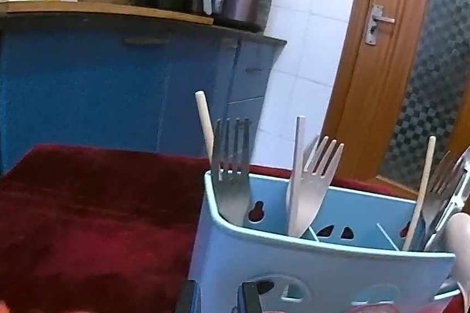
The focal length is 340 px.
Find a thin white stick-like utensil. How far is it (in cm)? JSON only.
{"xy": [200, 94], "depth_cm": 17.4}
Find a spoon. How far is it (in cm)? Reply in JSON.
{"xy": [462, 237], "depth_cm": 20.1}
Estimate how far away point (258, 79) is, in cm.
136.8
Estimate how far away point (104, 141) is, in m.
0.73
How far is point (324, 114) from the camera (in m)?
1.43
